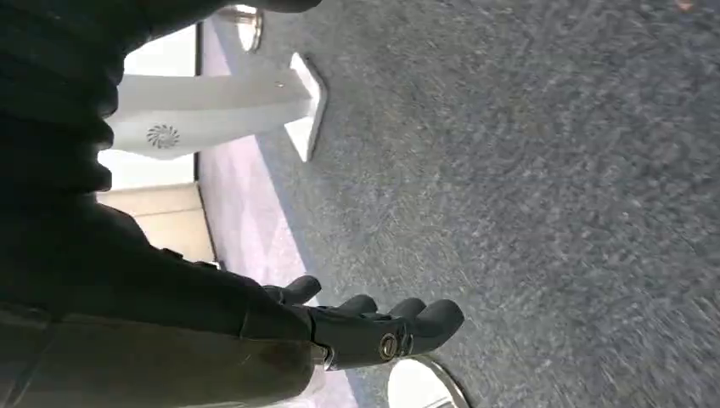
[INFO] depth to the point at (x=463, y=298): 0.886 m.
